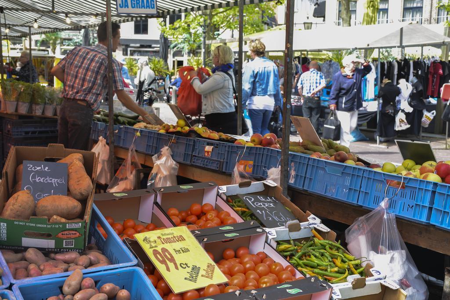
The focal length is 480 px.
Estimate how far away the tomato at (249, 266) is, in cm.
270.3
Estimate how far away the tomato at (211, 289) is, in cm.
226.0
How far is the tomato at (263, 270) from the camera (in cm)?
265.4
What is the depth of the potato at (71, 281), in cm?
195.2
